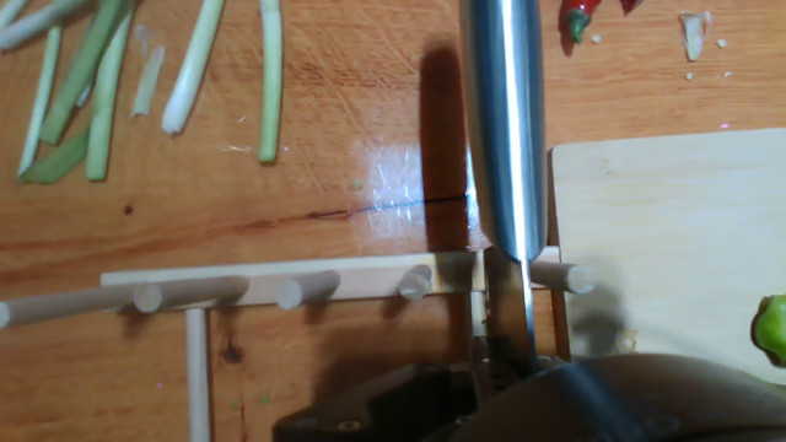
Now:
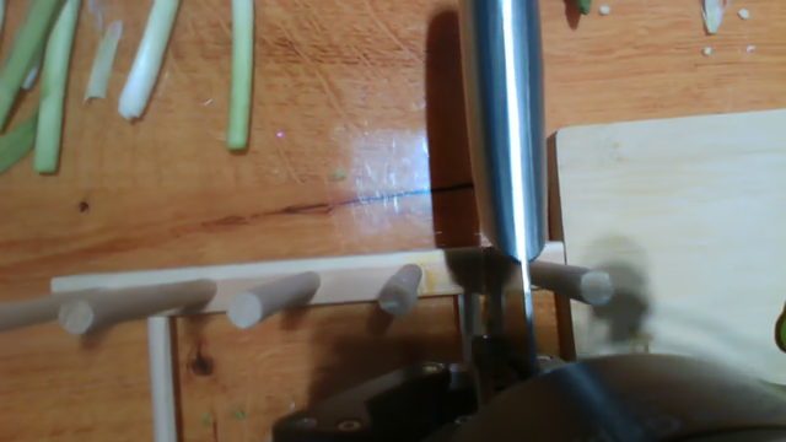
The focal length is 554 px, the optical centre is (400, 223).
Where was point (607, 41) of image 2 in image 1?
[598, 67]
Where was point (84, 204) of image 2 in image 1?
[128, 208]
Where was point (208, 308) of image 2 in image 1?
[240, 302]
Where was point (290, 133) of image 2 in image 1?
[314, 147]
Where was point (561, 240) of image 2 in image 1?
[557, 244]
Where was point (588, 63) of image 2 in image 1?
[582, 86]
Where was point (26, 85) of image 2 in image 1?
[79, 103]
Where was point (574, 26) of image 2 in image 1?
[568, 53]
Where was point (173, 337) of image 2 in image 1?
[208, 328]
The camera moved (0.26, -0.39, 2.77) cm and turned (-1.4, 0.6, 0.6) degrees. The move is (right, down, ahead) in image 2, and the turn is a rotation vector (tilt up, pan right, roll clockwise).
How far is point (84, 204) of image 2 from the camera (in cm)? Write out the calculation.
In image 1: (128, 208)
Lens distortion: small
With the camera's turn undone = (128, 208) rotated by (1.4, -0.6, -0.6) degrees = (120, 197)
Disparity in x = 120 - 84 = 36 px
Pixels from centre = 120 - 400 = -280 px
Depth = (focal length × move right - pixels from centre × move ahead) / disparity = (554 × 0.26 - (-280) × 2.77) / 36 = (144.04 - (-775.6)) / 36 = 919.64 / 36 = 25.5 cm
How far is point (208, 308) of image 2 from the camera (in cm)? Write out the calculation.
In image 1: (240, 302)
Lens distortion: small
With the camera's turn undone = (240, 302) rotated by (1.4, -0.6, -0.6) degrees = (235, 290)
Disparity in x = 235 - 208 = 27 px
Pixels from centre = 235 - 400 = -165 px
Depth = (focal length × move right - pixels from centre × move ahead) / disparity = (554 × 0.26 - (-165) × 2.77) / 27 = (144.04 - (-457.05)) / 27 = 601.09 / 27 = 22.3 cm
